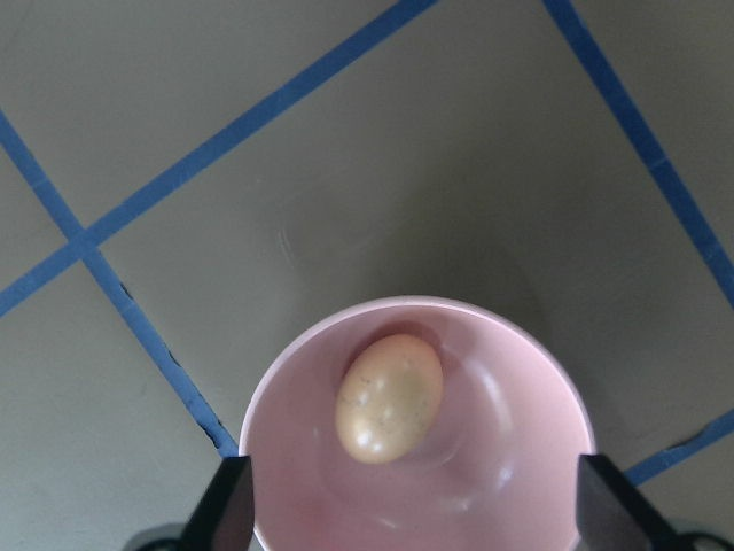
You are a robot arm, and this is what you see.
[INFO] TCP to the tan-orange oval egg at (x=390, y=397) along tool axis: 2.3 inches
